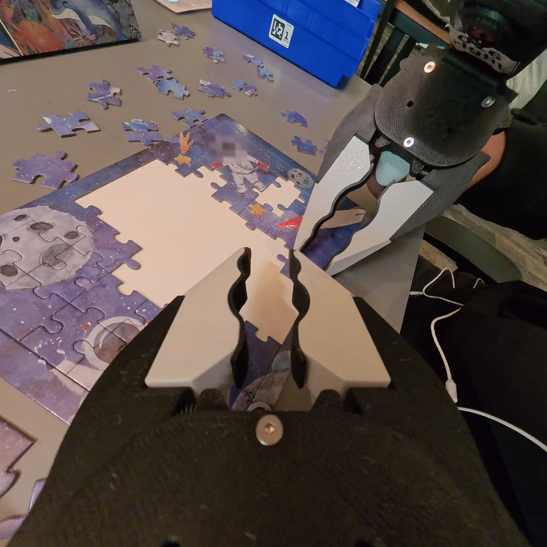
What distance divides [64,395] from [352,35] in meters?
0.577

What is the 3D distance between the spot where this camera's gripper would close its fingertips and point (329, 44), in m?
0.466

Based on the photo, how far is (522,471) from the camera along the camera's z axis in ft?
0.415

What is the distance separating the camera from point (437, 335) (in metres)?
0.213

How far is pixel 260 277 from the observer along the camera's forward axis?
19.1 centimetres

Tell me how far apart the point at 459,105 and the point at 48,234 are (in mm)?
274

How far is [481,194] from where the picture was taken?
0.221m

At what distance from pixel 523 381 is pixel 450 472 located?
0.161 m

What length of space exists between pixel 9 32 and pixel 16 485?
35.3 centimetres

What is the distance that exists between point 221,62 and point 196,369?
45.7 centimetres

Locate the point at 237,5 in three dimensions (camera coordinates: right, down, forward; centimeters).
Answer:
(-6.3, -46.8, 40.0)

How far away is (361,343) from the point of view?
0.245 feet

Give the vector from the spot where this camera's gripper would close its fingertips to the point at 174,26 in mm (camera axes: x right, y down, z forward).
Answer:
(-153, -367, 202)

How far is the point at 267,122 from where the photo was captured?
31.1 cm

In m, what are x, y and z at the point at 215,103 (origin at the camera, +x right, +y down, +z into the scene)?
(-0.074, -0.219, 0.295)

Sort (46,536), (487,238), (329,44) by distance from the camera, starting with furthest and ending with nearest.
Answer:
(487,238)
(329,44)
(46,536)

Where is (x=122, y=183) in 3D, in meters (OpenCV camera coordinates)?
(-0.126, -0.074, 0.191)

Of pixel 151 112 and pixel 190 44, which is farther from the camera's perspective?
pixel 190 44

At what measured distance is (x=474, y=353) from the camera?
0.174m

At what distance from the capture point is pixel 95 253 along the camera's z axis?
15.7 cm

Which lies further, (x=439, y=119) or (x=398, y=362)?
(x=439, y=119)

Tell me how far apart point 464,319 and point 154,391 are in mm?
243

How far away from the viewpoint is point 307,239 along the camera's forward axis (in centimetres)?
19.1

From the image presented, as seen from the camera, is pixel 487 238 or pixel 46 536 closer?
pixel 46 536

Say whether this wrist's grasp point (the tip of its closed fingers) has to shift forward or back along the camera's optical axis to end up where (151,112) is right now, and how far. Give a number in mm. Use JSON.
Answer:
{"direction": "forward", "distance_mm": 93}

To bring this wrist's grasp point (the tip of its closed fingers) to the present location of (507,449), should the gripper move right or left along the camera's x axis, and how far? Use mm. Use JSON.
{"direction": "right", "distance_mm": 137}

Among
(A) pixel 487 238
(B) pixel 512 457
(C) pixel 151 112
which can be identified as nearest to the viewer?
(B) pixel 512 457
